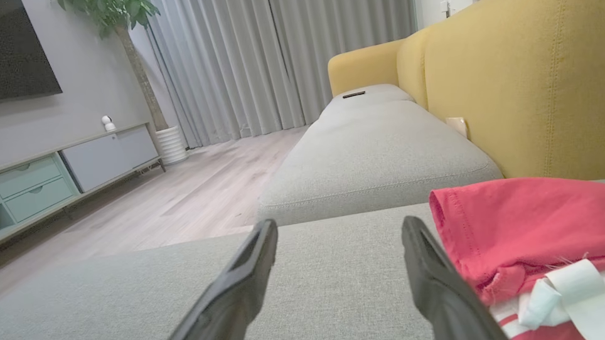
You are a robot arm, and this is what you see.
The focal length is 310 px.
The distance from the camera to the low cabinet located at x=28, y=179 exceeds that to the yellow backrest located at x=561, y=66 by 1.5 m.
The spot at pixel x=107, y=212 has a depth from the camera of 2.3 m.
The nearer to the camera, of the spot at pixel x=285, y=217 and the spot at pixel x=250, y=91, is the spot at pixel x=285, y=217.
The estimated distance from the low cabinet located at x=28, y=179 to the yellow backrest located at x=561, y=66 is 2.6 m.
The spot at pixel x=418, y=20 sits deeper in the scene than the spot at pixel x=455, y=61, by 2.1 m.
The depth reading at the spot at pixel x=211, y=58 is 3.9 m.
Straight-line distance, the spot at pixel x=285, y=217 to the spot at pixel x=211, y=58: 3.6 m.
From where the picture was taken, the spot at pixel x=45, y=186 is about 2.1 m away.
